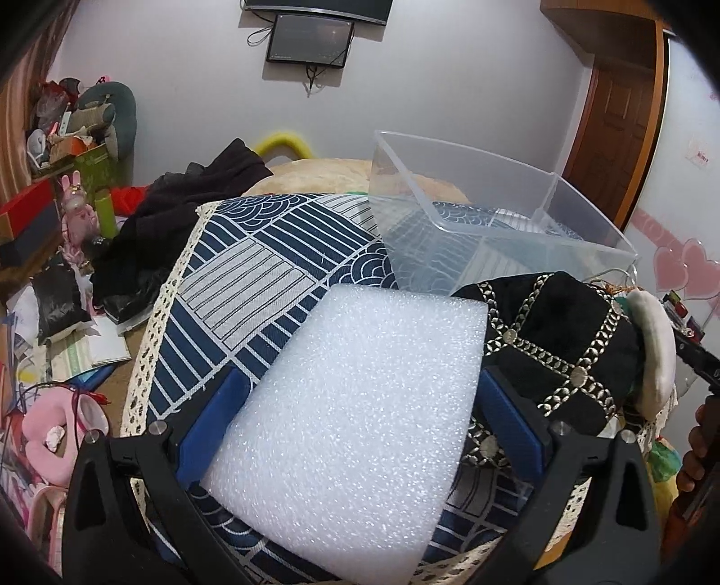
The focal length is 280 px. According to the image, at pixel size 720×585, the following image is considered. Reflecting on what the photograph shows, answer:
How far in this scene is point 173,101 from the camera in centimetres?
95.9

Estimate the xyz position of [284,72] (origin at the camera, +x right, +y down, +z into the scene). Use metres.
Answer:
(-0.392, -1.129, 1.057)

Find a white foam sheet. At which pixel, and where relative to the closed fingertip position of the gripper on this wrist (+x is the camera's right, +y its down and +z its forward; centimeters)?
(355, 405), offset (-0.1, 0.2, -4.7)

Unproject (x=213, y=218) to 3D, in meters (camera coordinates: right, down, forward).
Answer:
(-0.131, -0.064, 0.215)

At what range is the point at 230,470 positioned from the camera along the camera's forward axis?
0.067 m

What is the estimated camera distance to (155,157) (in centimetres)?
112.3

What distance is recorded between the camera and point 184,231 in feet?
1.746

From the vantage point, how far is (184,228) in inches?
20.88

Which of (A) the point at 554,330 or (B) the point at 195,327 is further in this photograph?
(B) the point at 195,327

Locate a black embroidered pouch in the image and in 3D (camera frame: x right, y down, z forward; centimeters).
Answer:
(553, 341), at (8.9, 2.4, 10.4)

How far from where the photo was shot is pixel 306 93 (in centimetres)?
117.0

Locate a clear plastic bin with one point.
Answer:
(486, 211)

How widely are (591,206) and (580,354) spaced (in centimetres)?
25.4

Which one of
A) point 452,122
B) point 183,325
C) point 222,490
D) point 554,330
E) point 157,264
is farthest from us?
point 452,122

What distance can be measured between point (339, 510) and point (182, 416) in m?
0.054

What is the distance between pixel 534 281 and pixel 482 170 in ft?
0.637

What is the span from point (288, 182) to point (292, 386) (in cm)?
56.5

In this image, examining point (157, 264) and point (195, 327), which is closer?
point (195, 327)

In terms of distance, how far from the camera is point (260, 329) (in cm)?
14.6

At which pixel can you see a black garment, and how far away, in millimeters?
[179, 211], 531 millimeters

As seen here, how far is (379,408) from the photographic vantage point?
0.082m

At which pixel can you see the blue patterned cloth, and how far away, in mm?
[252, 269], 178 mm
